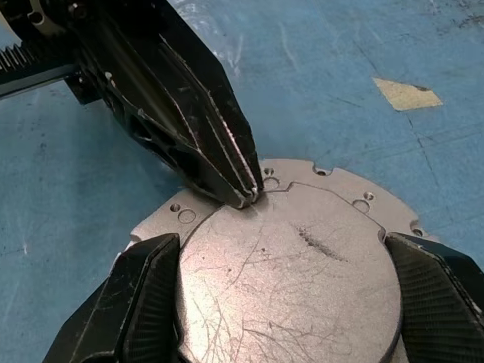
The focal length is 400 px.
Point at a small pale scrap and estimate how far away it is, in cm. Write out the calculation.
Pixel: (407, 94)
Edges: (380, 92), (440, 105)
Apparent size = √((440 - 380)² + (105 - 92)²) = 61 px
Actual size ≈ 2.9 cm
Distance from the camera = focal length × actual size / apparent size = 400 × 2.9 / 61 = 19.0 cm
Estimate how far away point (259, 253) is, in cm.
9.6
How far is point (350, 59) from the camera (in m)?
0.214
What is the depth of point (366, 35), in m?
0.226
